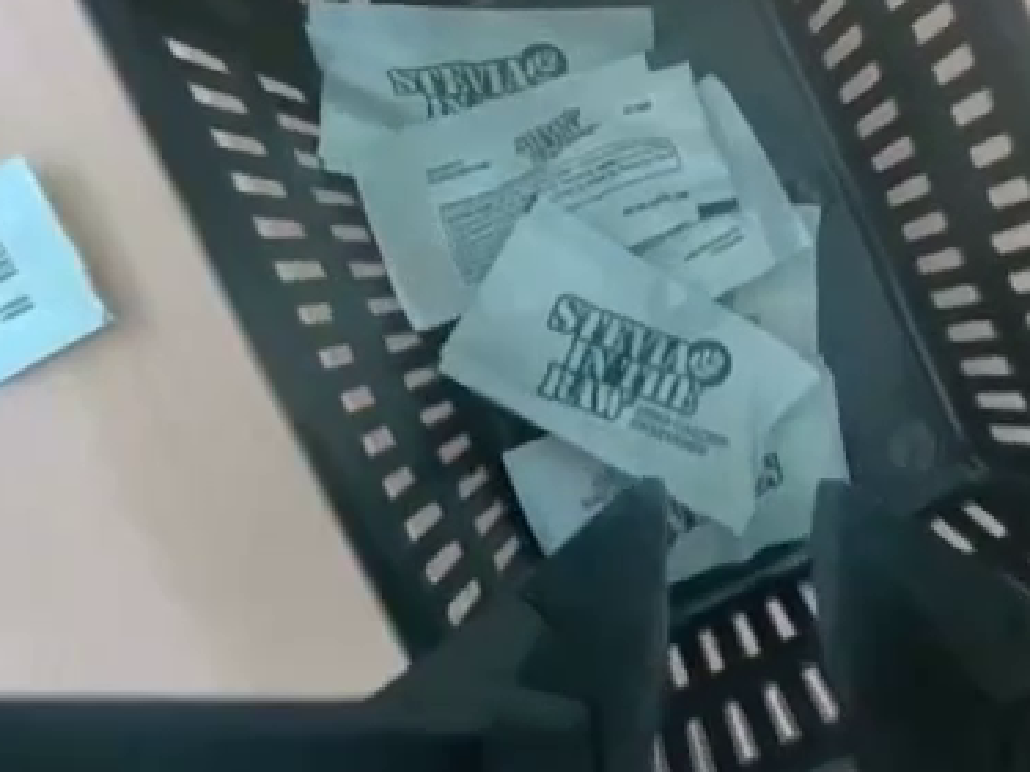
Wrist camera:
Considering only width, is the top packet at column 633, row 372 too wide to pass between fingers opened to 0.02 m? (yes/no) Yes.
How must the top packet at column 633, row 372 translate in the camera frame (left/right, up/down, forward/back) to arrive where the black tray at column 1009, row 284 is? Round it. Right: 0.06 m, up: 0.01 m, back: 0.02 m.
